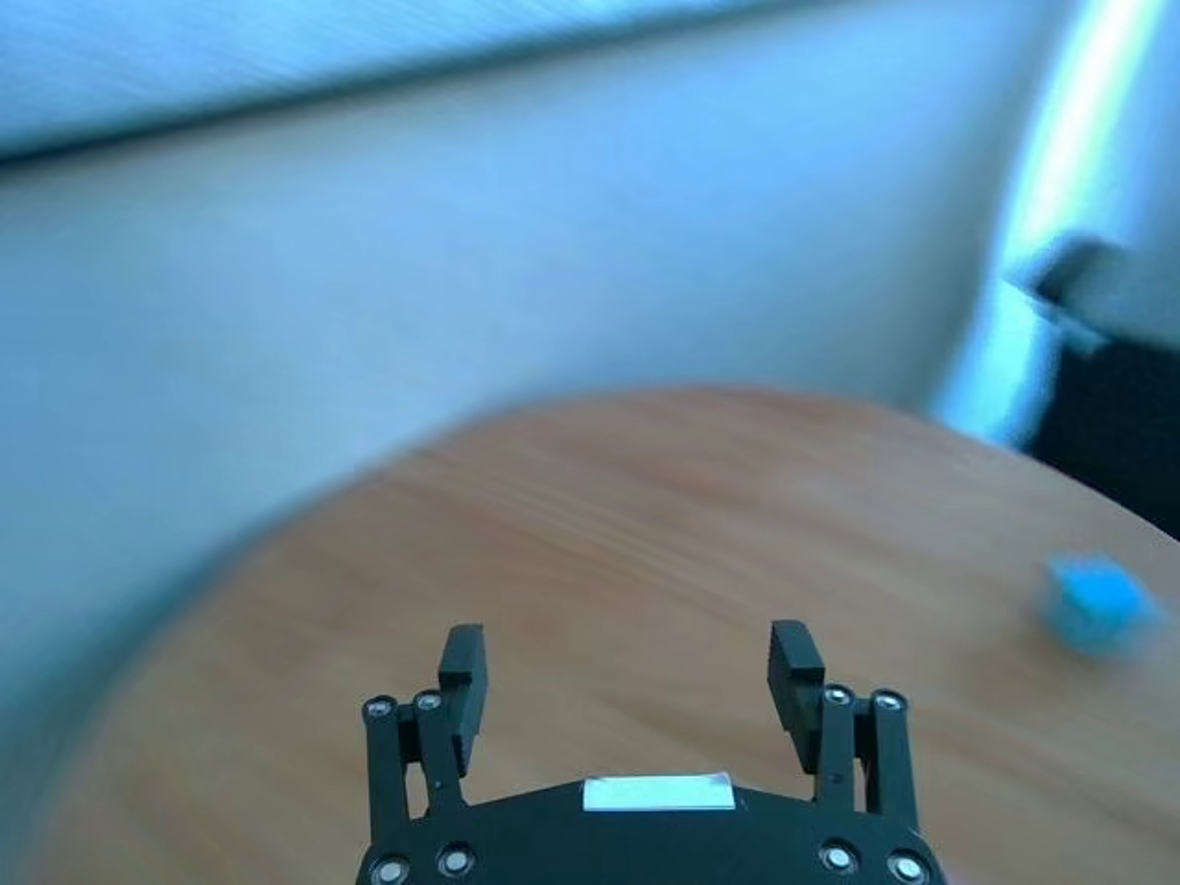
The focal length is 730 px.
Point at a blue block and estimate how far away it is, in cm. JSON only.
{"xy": [1097, 601], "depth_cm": 33.6}
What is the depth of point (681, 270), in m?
0.655
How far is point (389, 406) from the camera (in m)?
0.512
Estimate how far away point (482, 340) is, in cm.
54.2
